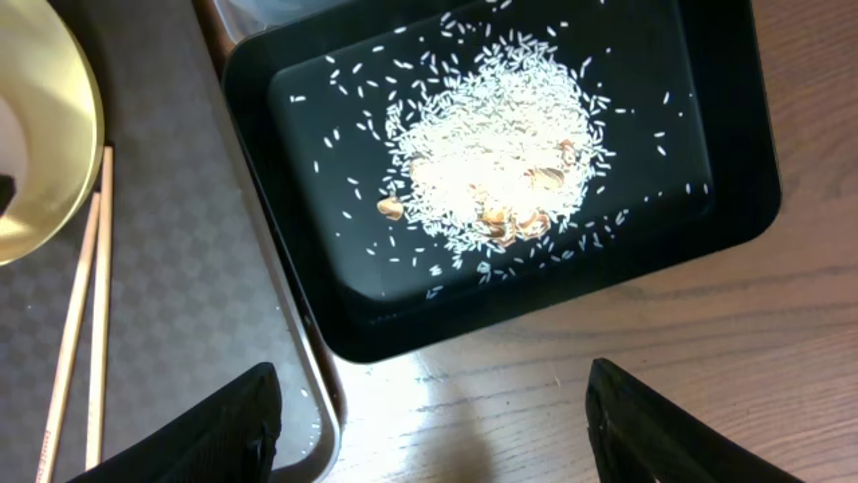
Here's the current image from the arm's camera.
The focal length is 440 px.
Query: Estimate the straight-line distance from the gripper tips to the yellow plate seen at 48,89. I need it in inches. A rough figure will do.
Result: 11
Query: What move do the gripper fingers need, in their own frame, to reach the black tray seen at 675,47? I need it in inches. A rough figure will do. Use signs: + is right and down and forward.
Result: [+6, -3, +8]
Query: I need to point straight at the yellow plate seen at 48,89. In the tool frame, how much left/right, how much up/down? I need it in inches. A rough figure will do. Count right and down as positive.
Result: [-9, -2]
